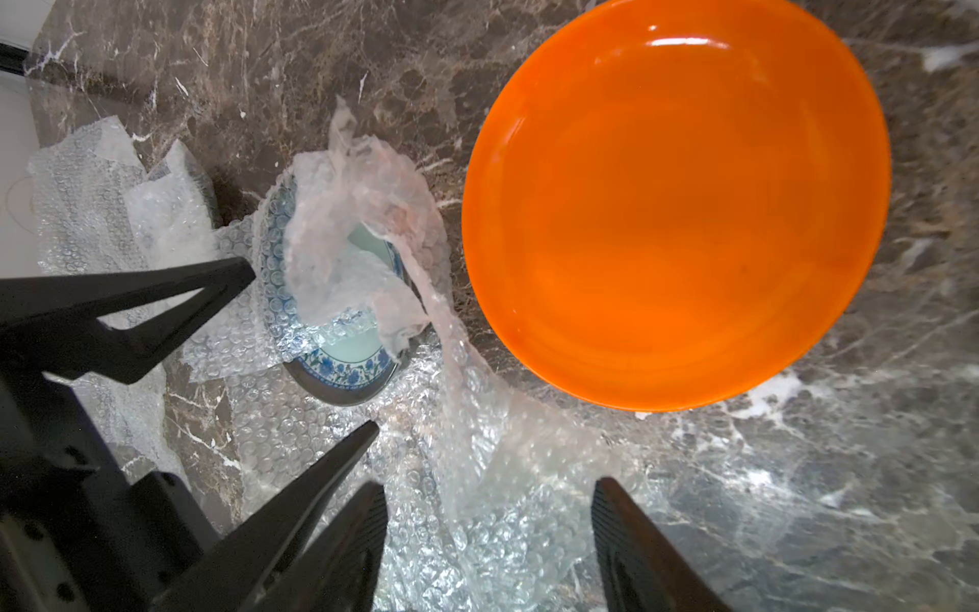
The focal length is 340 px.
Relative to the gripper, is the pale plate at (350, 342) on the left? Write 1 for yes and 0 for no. 1
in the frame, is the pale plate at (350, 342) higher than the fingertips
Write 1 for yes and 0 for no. 1.
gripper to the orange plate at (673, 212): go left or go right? In this image, the orange plate at (673, 212) sits on the gripper's right.
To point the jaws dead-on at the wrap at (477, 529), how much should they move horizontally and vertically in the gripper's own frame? The in-plane displacement from the gripper axis to the wrap at (477, 529) amounts to 0.8 cm left and 12.9 cm down.
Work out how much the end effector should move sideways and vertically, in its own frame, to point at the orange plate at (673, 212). The in-plane displacement from the gripper axis to the orange plate at (673, 212) amounts to 7.5 cm right and 5.6 cm up.
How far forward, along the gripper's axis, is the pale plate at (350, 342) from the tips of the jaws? Looking down the gripper's axis, the fingertips are behind the pale plate at (350, 342) by 14.5 cm.
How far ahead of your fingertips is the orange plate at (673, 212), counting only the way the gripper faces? Only counting the approach direction, the orange plate at (673, 212) is forward of the fingertip plane by 7.9 cm.
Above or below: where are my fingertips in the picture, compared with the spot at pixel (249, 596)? The fingertips appear above the spot at pixel (249, 596) in the picture.
